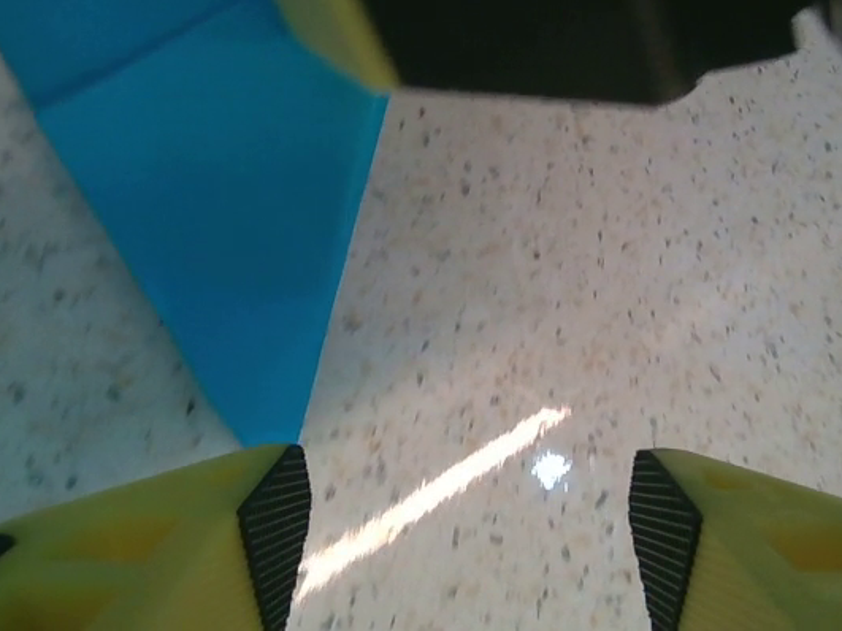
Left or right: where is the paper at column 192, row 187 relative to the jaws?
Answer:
left
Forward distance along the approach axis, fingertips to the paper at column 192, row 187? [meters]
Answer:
roughly 0.058 m
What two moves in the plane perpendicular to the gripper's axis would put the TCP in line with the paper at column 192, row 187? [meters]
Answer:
0.061 m to the left, then 0.023 m up
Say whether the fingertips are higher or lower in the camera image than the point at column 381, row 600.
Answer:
higher
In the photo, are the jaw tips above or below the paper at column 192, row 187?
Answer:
below
